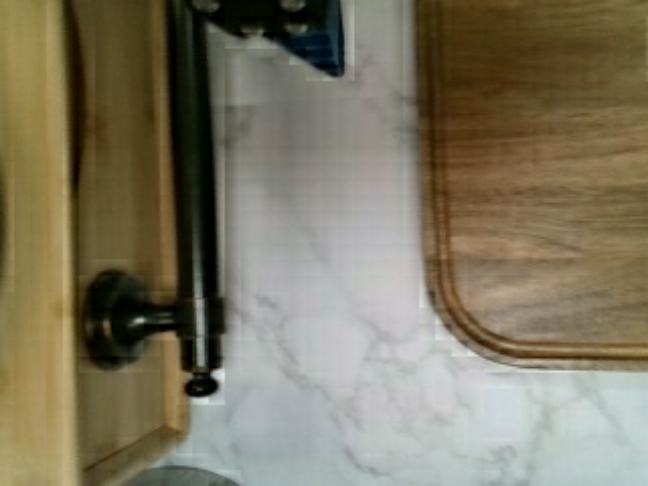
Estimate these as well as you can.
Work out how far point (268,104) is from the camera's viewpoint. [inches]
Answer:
about 16 in
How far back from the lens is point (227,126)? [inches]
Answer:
about 16 in
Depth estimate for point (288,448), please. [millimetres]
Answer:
about 398 mm
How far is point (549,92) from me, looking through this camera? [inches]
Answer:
about 14 in
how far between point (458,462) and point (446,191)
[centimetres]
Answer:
about 17 cm
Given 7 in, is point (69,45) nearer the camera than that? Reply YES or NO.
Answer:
NO
